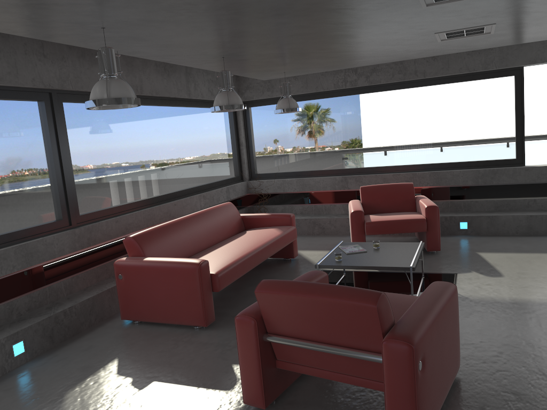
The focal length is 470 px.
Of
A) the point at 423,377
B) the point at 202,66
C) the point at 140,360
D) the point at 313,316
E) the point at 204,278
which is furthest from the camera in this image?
the point at 202,66

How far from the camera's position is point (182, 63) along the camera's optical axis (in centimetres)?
520

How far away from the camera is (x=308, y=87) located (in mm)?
8245

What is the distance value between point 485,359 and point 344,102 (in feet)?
18.3

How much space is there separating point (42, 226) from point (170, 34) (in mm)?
2446

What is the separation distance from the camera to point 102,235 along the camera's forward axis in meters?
5.50

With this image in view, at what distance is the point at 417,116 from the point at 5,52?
19.5 feet

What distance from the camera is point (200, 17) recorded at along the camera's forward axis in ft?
11.0

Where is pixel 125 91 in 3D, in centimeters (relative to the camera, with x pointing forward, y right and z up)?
(338, -106, 81)

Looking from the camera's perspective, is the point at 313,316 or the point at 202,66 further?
the point at 202,66

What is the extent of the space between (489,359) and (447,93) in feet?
17.0

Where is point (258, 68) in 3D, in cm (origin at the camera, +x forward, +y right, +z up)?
(604, -19, 175)

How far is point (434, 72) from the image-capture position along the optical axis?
24.4ft

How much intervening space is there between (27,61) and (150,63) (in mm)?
1991

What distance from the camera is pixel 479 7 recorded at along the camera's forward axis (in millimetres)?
3816

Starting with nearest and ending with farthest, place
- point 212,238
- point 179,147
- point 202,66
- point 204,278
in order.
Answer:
1. point 204,278
2. point 202,66
3. point 212,238
4. point 179,147

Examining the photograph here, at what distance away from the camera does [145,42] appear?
13.1 feet

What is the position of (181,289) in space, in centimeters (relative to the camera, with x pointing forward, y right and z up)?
(449, -87, -80)

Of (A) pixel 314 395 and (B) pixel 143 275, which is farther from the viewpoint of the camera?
(B) pixel 143 275

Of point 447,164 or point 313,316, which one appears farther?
point 447,164

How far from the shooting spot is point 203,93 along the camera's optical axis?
7629 millimetres

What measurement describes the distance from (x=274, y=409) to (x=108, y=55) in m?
2.70

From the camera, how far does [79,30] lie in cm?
340
